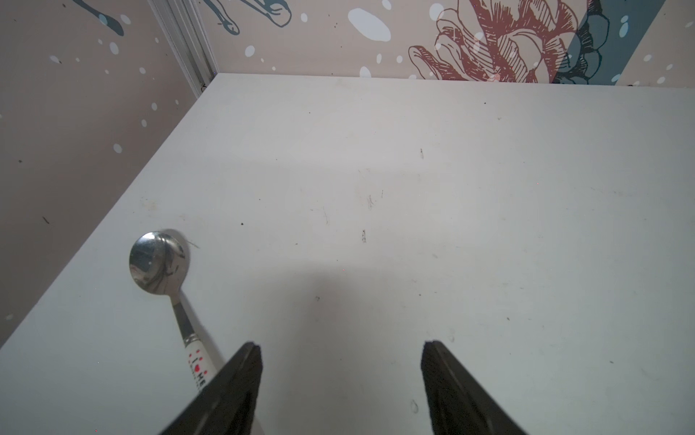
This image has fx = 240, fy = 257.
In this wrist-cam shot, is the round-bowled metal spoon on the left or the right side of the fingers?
left

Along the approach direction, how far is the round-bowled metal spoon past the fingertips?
0.085 meters

